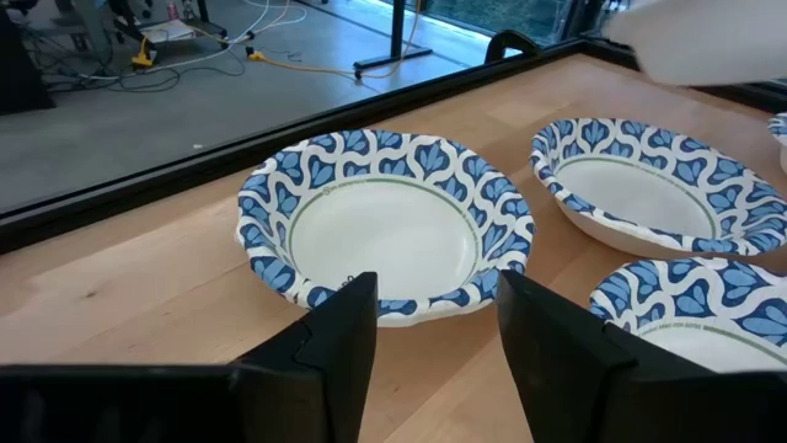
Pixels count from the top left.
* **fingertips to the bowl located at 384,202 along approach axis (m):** 0.189
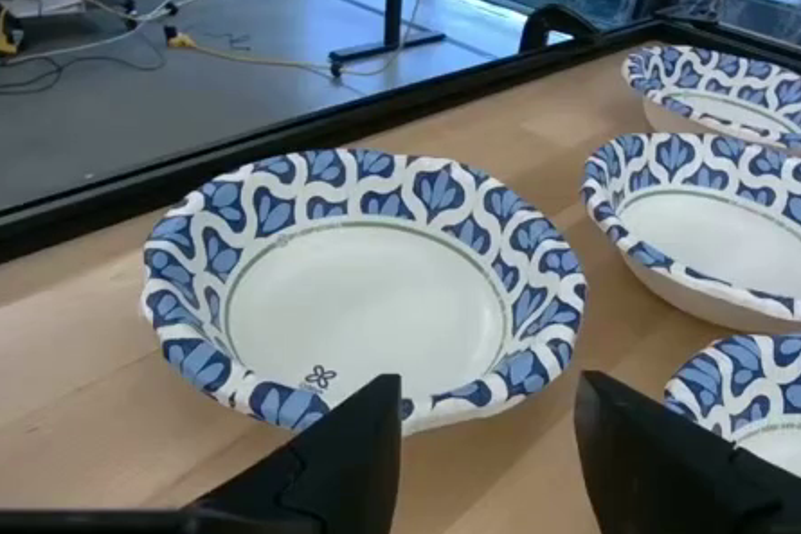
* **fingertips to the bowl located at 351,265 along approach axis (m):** 0.182
